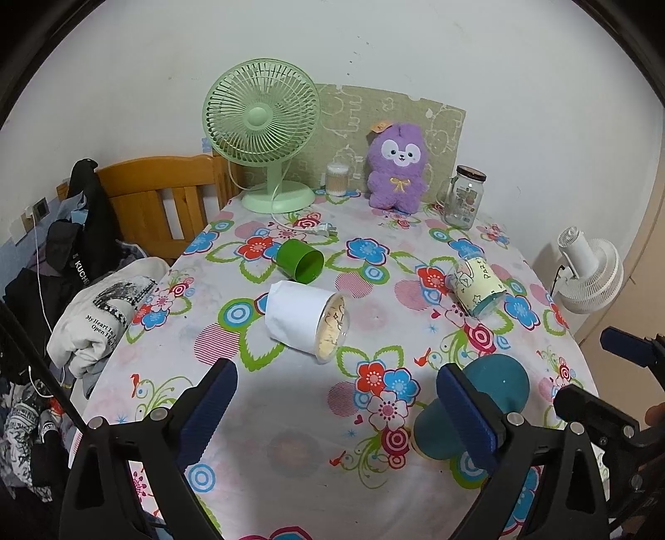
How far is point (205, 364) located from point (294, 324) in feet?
0.38

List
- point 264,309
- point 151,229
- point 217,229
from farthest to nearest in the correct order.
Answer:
1. point 151,229
2. point 217,229
3. point 264,309

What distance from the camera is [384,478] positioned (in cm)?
17.5

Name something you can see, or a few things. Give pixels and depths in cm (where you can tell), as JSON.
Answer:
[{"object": "small swab pot", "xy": [336, 178], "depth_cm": 58.7}, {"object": "purple plush toy", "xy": [397, 165], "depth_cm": 51.0}, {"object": "wooden chair", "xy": [158, 195], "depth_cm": 63.6}, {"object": "white fan", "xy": [590, 269]}, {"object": "teal cup", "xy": [497, 384], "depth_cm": 13.4}, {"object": "green desk fan", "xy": [262, 120], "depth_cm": 35.2}]

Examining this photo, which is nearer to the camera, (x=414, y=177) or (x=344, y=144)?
(x=414, y=177)

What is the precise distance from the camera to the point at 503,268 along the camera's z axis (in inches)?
17.25

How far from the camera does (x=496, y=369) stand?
0.14 metres

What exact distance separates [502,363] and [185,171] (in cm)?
79.2

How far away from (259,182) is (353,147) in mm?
273

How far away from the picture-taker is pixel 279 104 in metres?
0.34

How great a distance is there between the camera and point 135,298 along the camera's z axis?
430 millimetres

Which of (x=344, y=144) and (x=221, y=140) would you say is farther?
(x=344, y=144)

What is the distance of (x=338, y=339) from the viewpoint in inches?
11.45

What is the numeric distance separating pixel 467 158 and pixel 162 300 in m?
0.75

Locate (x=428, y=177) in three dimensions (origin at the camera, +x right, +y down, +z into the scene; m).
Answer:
(0.252, -0.303, 0.607)

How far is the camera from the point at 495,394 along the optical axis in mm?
129

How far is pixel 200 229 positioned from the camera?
70.9 cm

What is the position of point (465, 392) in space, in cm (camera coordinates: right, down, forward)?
(5.1, 4.0, 8.4)
